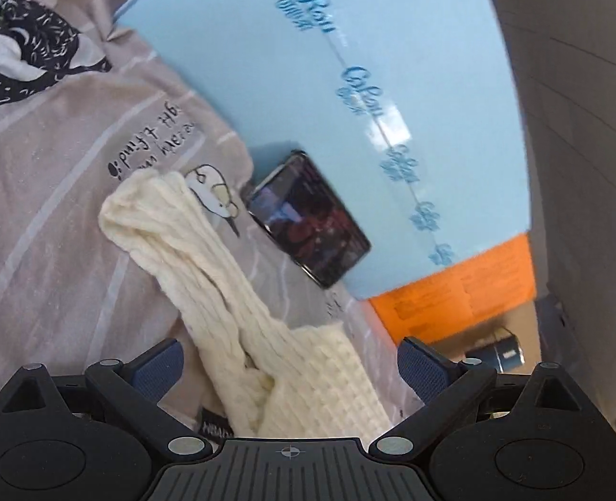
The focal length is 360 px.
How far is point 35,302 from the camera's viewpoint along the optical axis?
0.334ft

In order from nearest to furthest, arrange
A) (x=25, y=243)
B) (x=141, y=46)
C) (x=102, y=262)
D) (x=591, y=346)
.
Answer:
(x=25, y=243) → (x=102, y=262) → (x=141, y=46) → (x=591, y=346)

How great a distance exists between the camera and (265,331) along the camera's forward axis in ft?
0.738

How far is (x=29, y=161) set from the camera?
0.376ft

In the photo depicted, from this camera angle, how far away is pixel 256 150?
29.2 centimetres

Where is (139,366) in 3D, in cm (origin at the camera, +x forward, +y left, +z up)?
(10.0, 5.3, -3.7)

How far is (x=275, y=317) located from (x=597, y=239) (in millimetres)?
4123

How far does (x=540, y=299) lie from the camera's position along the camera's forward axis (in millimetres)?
5388

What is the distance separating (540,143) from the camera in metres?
3.501

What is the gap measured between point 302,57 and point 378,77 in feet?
0.205

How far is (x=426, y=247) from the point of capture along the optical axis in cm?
42.5

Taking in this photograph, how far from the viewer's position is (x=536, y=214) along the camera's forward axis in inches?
178.95

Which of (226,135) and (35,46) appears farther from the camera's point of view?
(226,135)

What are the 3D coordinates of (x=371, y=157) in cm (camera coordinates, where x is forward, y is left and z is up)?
(31.3, -5.8, 8.4)

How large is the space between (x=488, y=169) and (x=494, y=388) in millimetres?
316

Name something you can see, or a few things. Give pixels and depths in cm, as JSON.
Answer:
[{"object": "pale blue box", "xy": [315, 46], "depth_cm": 22.9}, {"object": "grey printed sheet", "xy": [28, 223], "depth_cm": 10.7}]

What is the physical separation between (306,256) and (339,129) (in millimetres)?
131

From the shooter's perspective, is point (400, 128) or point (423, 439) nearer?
point (423, 439)
